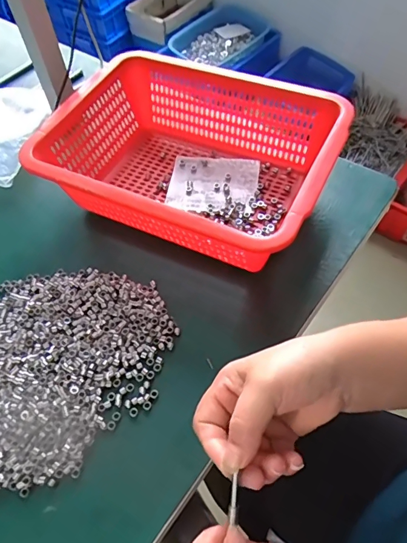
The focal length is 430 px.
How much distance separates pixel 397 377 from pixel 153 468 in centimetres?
20.9

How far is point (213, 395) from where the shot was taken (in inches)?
12.35

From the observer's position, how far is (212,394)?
31.5 cm

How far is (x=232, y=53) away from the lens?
66.86 inches

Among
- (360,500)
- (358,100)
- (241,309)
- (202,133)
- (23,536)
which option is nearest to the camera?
(23,536)

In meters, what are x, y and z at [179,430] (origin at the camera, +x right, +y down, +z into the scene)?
(-0.021, 0.139, 0.372)

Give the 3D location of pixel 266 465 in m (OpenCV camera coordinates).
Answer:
(0.042, 0.131, 0.288)

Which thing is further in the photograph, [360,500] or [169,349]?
[360,500]

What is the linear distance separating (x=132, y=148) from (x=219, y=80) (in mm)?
150

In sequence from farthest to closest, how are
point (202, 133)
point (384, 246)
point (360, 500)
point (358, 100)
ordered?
point (358, 100) > point (384, 246) > point (202, 133) > point (360, 500)

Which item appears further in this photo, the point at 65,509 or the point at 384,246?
the point at 384,246

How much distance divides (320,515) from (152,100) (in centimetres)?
56.3

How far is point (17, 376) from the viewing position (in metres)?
0.402

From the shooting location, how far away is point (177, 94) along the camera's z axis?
55.6 centimetres

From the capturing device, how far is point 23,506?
34.8cm

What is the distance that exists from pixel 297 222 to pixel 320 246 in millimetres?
112

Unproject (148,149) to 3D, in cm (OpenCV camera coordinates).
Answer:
(-7.5, -16.8, 58.4)

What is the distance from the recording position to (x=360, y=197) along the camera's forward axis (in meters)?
0.503

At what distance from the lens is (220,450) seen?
29.4 centimetres

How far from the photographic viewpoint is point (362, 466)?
486mm

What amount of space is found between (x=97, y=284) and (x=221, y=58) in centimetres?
151.3

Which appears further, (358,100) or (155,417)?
(358,100)

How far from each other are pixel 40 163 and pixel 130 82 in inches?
7.63
